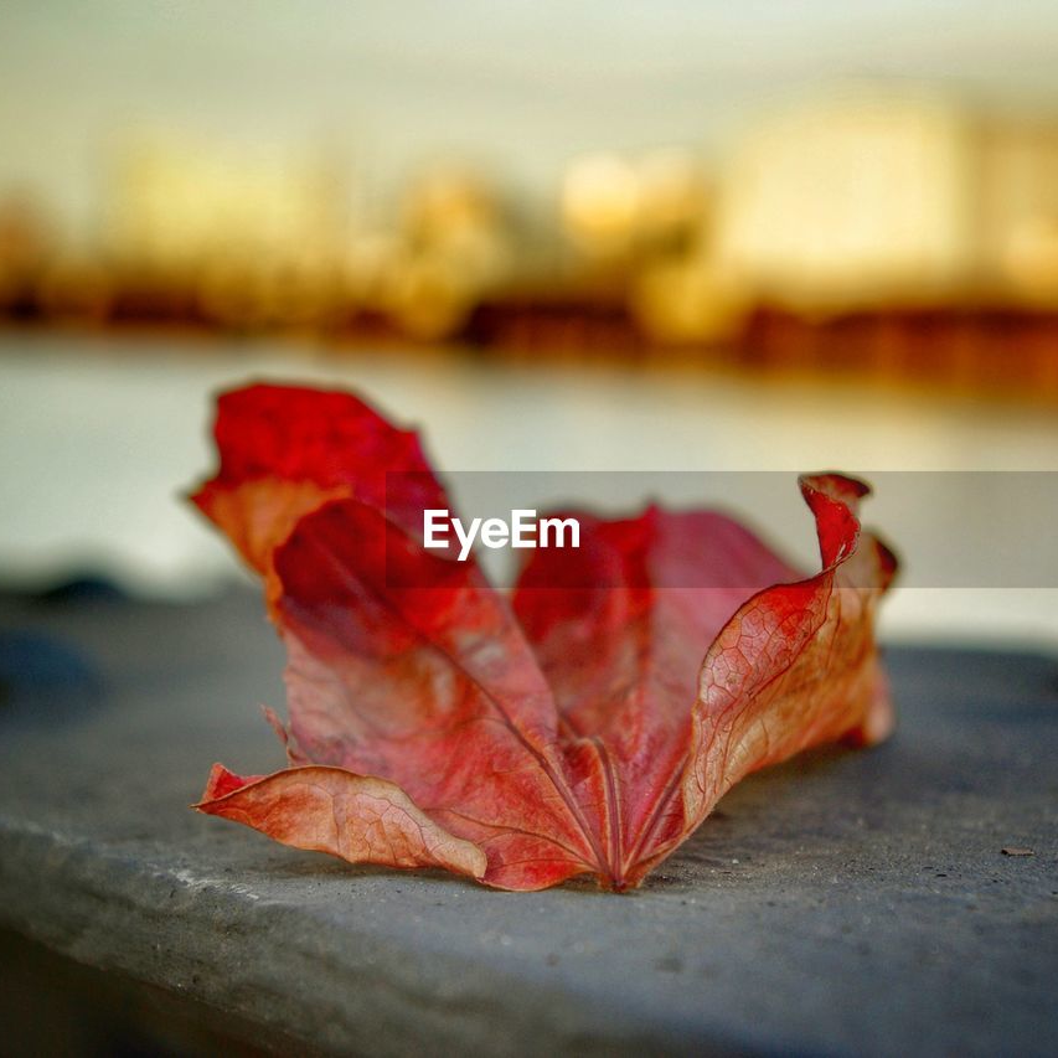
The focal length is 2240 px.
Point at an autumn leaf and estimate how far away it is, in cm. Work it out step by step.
Position in the image: (522, 666)
Opposite edges: (275, 623), (889, 713)
Span in pixels = √((889 - 275)² + (713 - 623)²) = 621 px
Real span ≈ 7.0 cm
Distance from the camera = focal length · real span / span in pixels = 2240 · 7.0 / 621 = 25.2 cm
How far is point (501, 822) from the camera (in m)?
0.24
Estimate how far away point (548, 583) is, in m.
0.28
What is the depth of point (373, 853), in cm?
23.4
